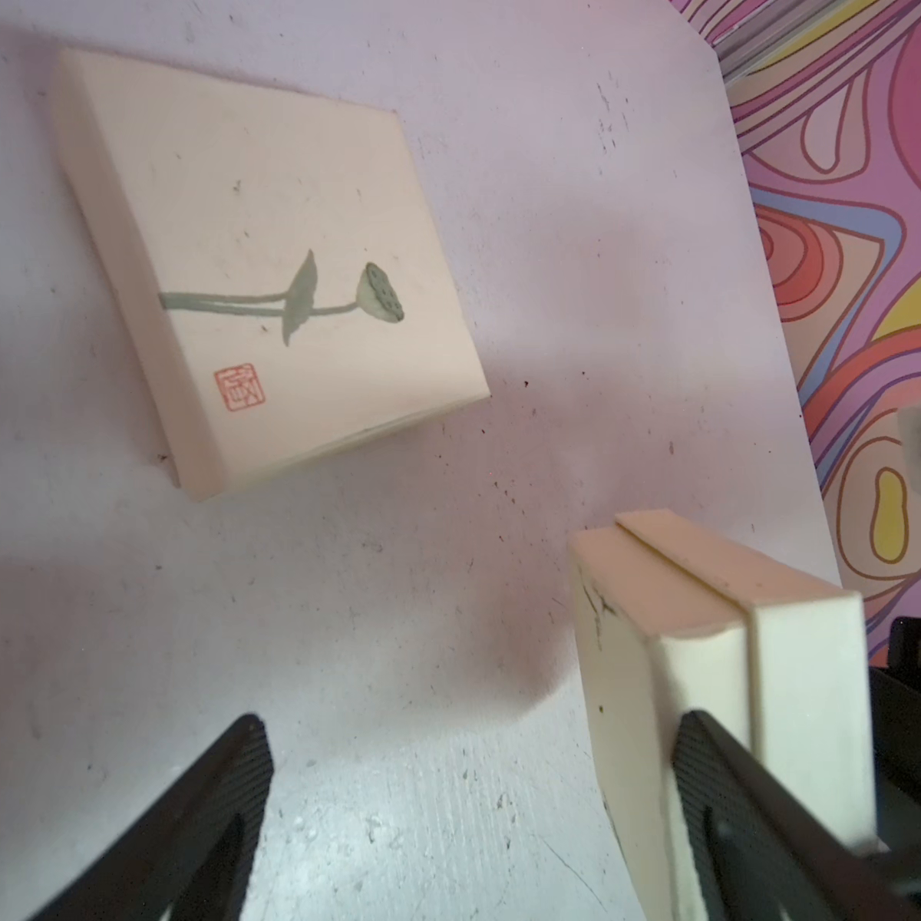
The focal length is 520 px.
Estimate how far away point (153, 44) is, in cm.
14.8
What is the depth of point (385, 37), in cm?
21.5
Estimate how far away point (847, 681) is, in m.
0.096
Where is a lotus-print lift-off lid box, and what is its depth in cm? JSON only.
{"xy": [249, 193], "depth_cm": 12.1}
